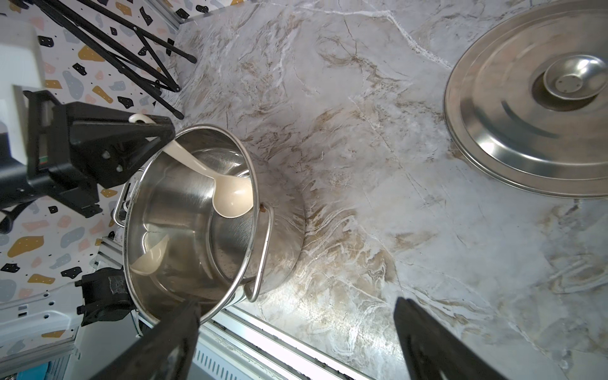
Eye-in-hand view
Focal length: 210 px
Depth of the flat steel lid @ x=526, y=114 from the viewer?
284 millimeters, roughly.
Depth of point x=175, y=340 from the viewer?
77 millimeters, roughly.
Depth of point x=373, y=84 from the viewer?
398 millimeters, roughly.
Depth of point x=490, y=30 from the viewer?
332 millimeters, roughly.
